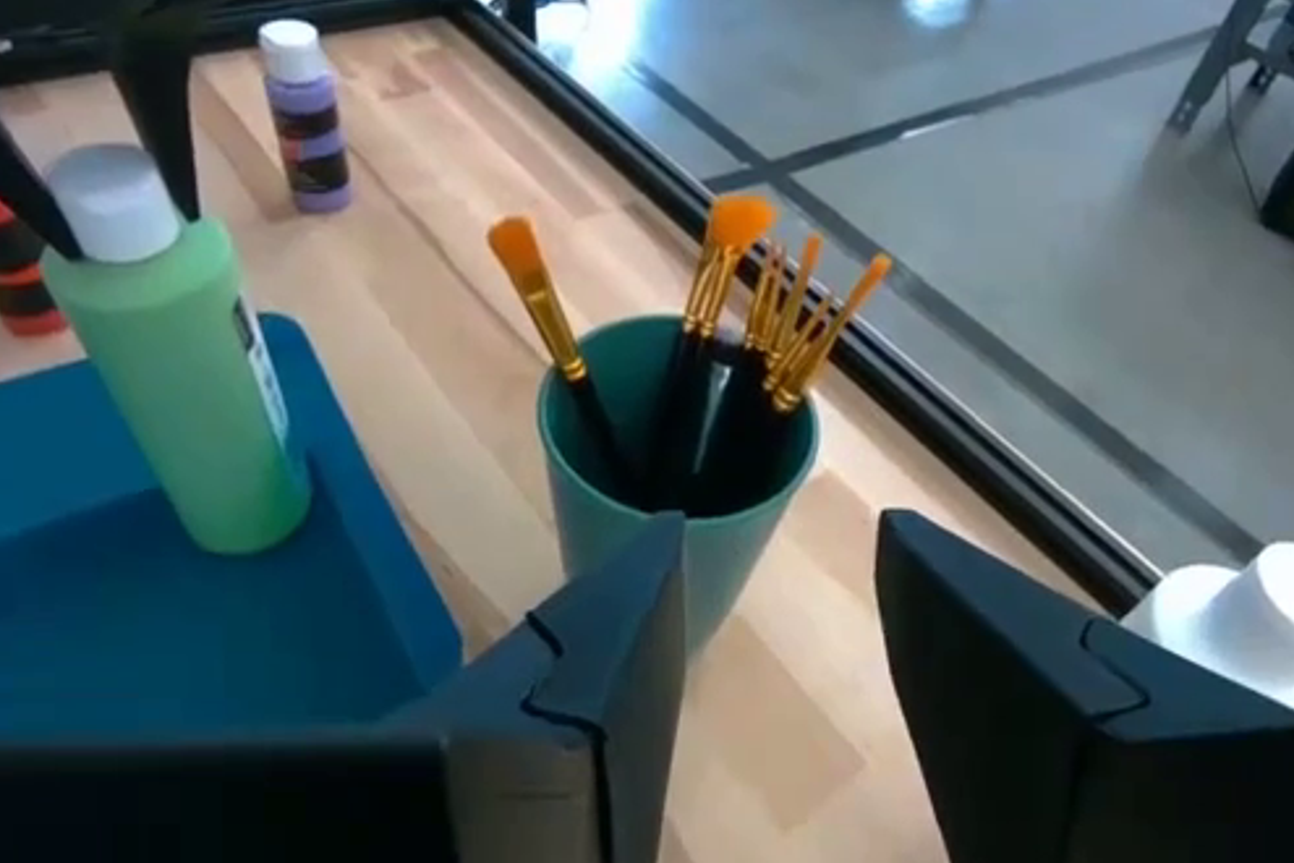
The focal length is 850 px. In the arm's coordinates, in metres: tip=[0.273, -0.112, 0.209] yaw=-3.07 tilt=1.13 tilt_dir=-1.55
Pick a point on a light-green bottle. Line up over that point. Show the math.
Light-green bottle: at (158, 309)
Spot straight below the gripper: below the picture
Offset right in the picture ≈ -0.166 m
Offset up in the picture ≈ 0.128 m
Picture right, in the arm's axes = (cos(yaw), sin(yaw)) = (cos(-3.07), sin(-3.07)) = (-0.997, -0.072)
Picture up, in the arm's axes = (-sin(yaw), cos(yaw)) = (0.072, -0.997)
Move = offset right × picture right + offset up × picture up = -0.166 × (-0.997, -0.072) + 0.128 × (0.072, -0.997) = (0.175, -0.116) m
New position = tip + move = (0.273, -0.112) + (0.175, -0.116) = (0.448, -0.228) m
Distance to move = √(0.175² + (-0.116)²) = 0.210 m
Already lined up (within 0.02 m)? 0.210 ≥ 0.02, so no
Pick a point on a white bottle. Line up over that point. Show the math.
White bottle: at (1266, 623)
Spot straight below the gripper: below the picture
Offset right in the picture ≈ 0.125 m
Offset up in the picture ≈ 0.038 m
Picture right, in the arm's axes = (cos(yaw), sin(yaw)) = (cos(-3.07), sin(-3.07)) = (-0.997, -0.072)
Picture up, in the arm's axes = (-sin(yaw), cos(yaw)) = (0.072, -0.997)
Move = offset right × picture right + offset up × picture up = 0.125 × (-0.997, -0.072) + 0.038 × (0.072, -0.997) = (-0.122, -0.047) m
New position = tip + move = (0.273, -0.112) + (-0.122, -0.047) = (0.151, -0.159) m
Distance to move = √((-0.122)² + (-0.047)²) = 0.131 m
Already lined up (within 0.02 m)? 0.131 ≥ 0.02, so no
